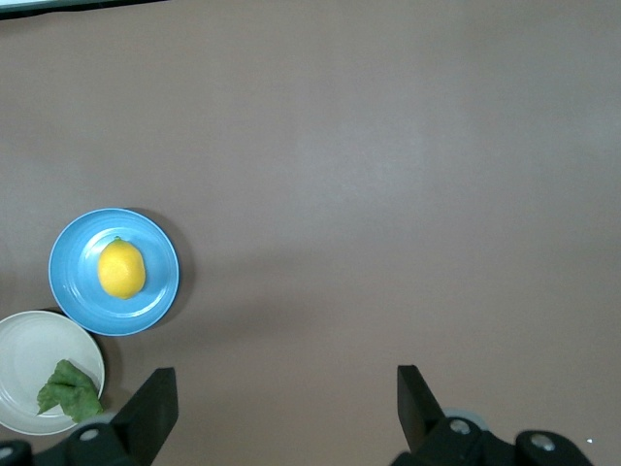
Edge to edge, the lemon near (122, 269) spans 0.08 m.
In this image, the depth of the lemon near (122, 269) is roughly 0.53 m.
